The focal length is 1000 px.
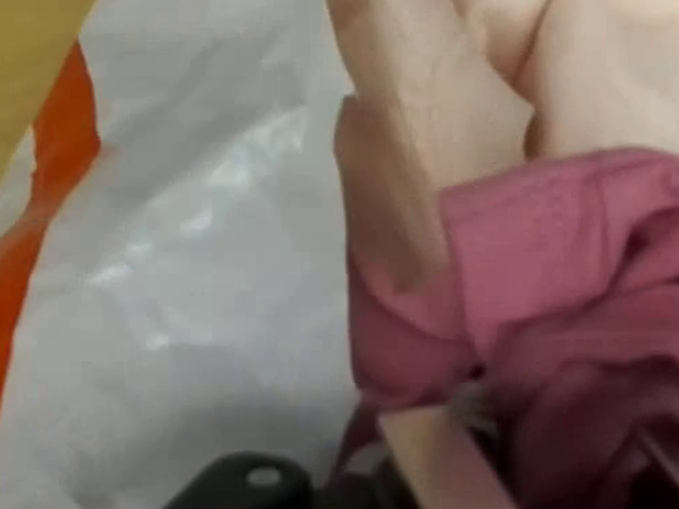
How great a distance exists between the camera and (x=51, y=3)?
381 mm

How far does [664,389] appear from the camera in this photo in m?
0.133

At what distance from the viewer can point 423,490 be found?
11.2 cm

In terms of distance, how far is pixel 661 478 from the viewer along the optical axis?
120mm

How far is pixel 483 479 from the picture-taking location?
0.377 feet

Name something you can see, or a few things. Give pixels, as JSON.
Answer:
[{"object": "bag", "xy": [180, 245]}]

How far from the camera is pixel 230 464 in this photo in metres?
0.125

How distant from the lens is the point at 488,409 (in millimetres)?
139
